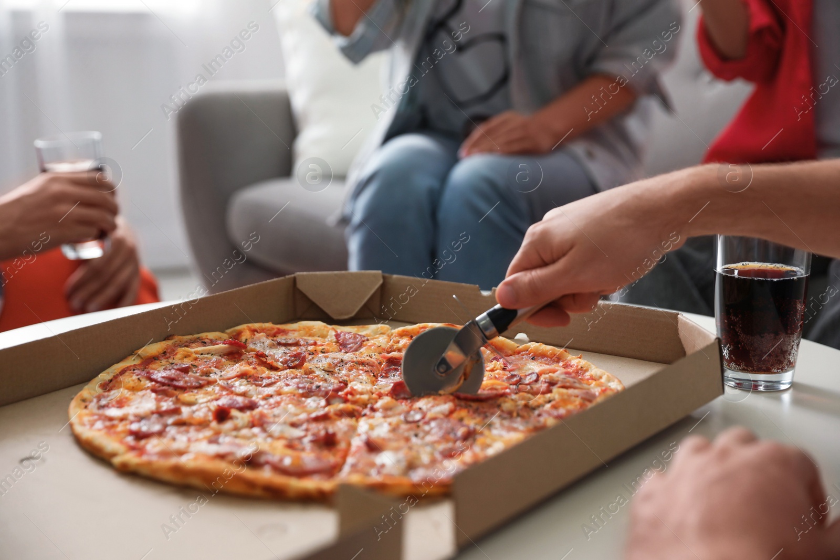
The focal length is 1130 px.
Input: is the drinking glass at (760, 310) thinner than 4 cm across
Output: No
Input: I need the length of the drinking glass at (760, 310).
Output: 10.5 cm
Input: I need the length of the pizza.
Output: 37.4 cm
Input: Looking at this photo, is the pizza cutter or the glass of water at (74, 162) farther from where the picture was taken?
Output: The glass of water
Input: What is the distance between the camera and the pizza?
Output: 77.4 cm
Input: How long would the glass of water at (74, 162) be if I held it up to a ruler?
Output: 11.9 cm
